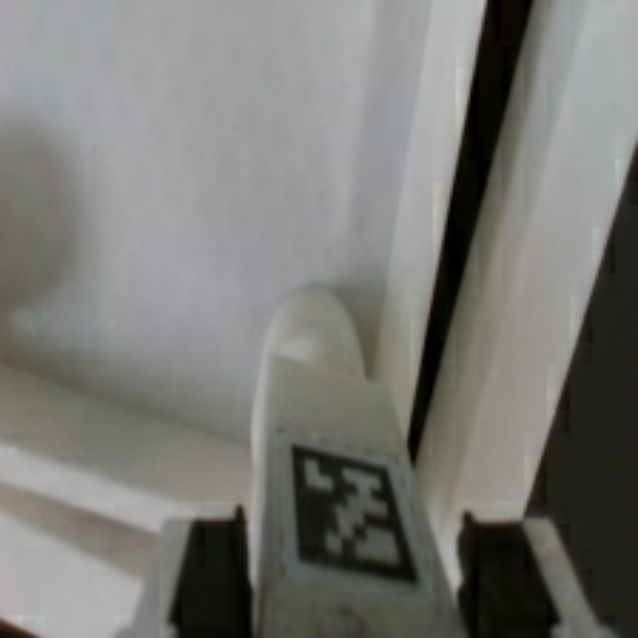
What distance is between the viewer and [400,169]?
0.440 ft

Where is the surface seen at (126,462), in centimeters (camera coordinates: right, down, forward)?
(-5.5, 2.3, 12.7)

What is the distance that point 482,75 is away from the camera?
0.418ft

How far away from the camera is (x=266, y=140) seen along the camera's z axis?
0.431ft

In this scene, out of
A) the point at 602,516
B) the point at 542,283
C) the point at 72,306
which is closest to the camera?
the point at 542,283

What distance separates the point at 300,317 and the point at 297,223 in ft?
0.053

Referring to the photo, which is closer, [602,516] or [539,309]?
[539,309]

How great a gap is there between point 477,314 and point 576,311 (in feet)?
0.080

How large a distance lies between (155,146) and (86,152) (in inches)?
0.77

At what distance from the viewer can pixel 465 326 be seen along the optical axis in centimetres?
12.7

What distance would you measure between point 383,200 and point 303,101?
29 mm

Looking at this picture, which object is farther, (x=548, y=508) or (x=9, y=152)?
(x=548, y=508)

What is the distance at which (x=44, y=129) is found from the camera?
0.129m

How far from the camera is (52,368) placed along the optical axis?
0.460 ft

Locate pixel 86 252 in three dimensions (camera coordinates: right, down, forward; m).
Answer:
(-0.071, -0.010, 0.135)

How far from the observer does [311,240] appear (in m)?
0.137

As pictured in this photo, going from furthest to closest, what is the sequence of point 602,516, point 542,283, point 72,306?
point 602,516, point 72,306, point 542,283

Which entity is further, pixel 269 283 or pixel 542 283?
pixel 269 283

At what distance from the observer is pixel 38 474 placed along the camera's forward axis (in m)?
0.120

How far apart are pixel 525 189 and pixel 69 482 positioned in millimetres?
126

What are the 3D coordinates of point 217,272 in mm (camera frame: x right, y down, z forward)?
(-32, -7, 137)

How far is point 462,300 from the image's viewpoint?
131 mm

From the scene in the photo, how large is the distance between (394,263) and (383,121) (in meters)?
0.024
